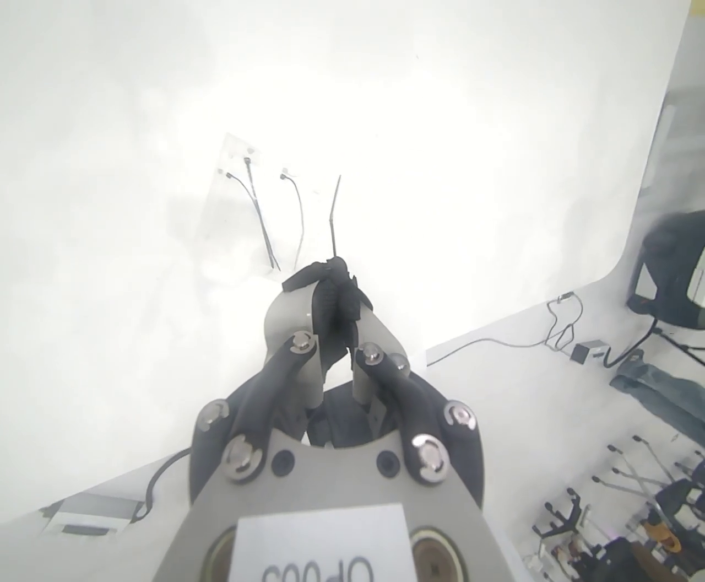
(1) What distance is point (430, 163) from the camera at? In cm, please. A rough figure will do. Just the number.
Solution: 27
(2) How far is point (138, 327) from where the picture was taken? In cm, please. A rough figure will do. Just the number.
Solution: 23
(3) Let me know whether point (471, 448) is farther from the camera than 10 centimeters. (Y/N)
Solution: N
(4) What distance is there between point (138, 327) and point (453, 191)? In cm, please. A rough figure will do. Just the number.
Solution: 36
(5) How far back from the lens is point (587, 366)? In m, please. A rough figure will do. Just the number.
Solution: 1.80
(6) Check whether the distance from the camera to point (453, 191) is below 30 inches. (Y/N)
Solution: Y
